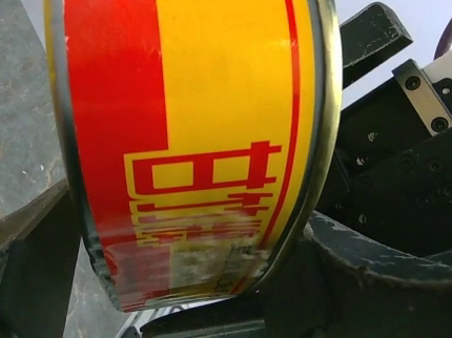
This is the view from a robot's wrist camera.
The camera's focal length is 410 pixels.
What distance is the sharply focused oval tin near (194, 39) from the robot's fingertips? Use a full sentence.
The straight-line distance between the gripper tips and the sharply focused oval tin near (194, 39) is 88 mm.
